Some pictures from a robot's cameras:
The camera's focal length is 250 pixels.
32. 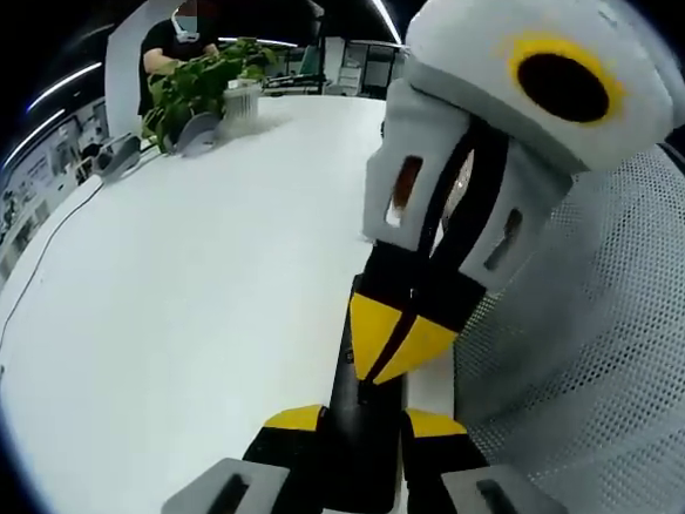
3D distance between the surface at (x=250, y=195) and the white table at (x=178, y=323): 18 centimeters
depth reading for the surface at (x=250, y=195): 28 centimeters
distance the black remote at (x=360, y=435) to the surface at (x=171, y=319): 16 centimeters
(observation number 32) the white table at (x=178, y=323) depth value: 15 centimeters
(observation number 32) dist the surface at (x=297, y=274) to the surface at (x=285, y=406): 10 centimeters
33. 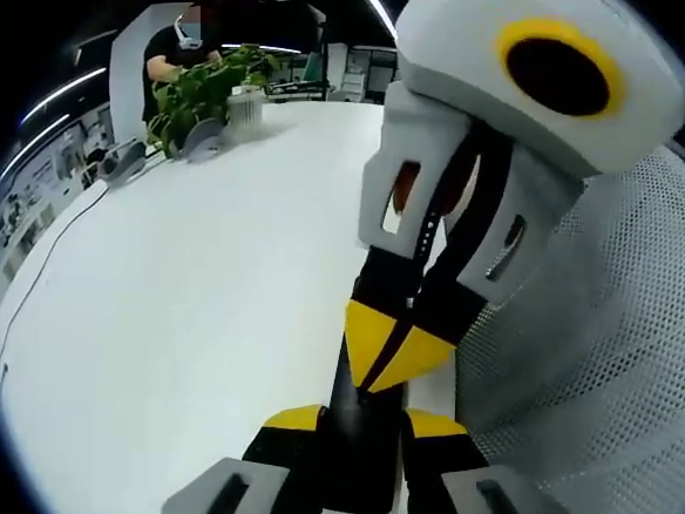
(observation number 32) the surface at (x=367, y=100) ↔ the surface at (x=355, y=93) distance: 508 centimeters
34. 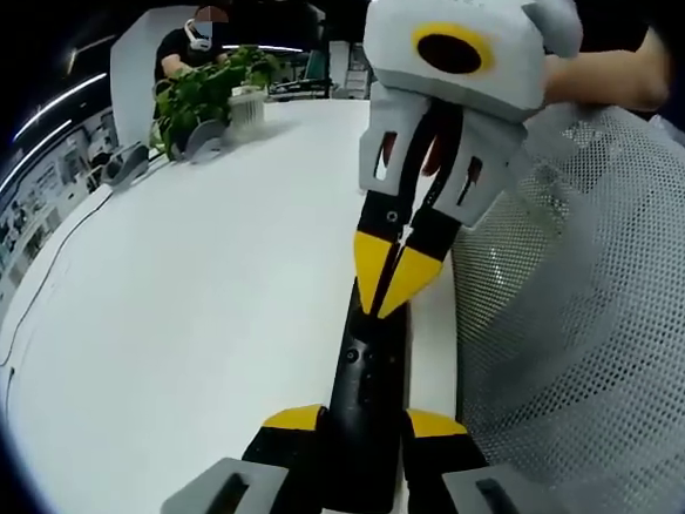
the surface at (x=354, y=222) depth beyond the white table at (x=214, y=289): 6 centimeters
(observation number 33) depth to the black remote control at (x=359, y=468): 8 centimeters
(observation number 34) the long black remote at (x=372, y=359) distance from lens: 12 centimeters
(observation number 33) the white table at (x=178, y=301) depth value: 17 centimeters
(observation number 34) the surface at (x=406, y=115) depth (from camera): 10 centimeters
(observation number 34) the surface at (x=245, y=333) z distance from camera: 15 centimeters
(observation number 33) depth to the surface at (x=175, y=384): 12 centimeters
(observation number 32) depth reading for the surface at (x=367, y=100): 115 centimeters
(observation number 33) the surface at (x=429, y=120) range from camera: 7 centimeters
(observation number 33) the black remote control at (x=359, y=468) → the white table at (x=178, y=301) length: 18 centimeters
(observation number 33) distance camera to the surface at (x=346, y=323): 10 centimeters
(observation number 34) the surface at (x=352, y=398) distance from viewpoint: 11 centimeters
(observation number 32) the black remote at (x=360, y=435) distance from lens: 10 centimeters
